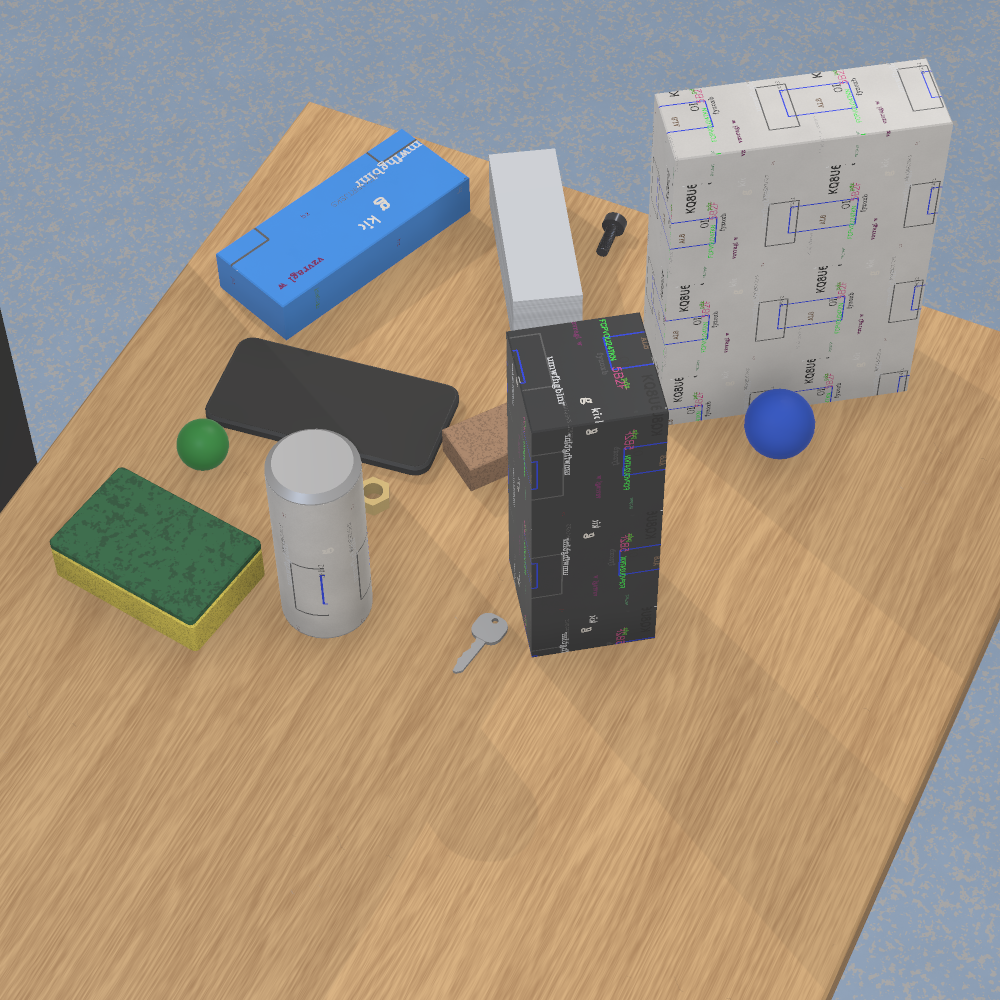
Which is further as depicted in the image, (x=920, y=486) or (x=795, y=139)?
(x=920, y=486)

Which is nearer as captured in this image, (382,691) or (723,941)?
(723,941)

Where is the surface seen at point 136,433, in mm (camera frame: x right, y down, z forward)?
(-224, -41, 1612)

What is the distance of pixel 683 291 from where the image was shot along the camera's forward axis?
151.6cm

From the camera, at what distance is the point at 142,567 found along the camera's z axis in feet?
4.946

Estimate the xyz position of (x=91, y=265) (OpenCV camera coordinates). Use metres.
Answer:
(-0.464, -0.266, 2.972)

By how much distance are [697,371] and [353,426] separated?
0.698ft

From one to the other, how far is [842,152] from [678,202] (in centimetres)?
9.4

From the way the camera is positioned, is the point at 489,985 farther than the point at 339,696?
No

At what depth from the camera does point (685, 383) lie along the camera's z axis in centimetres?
158.2

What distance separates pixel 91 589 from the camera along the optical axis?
1.530 meters

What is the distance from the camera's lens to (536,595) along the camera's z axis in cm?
145.8

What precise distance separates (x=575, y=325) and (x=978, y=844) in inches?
49.42

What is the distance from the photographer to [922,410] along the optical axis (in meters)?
1.616

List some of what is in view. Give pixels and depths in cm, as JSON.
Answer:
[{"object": "nut", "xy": [379, 489], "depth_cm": 157.6}, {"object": "ball", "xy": [202, 444], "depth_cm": 156.9}]

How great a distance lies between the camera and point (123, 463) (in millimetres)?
1597

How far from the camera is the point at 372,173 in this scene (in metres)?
1.702

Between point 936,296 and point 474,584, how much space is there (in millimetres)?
1505
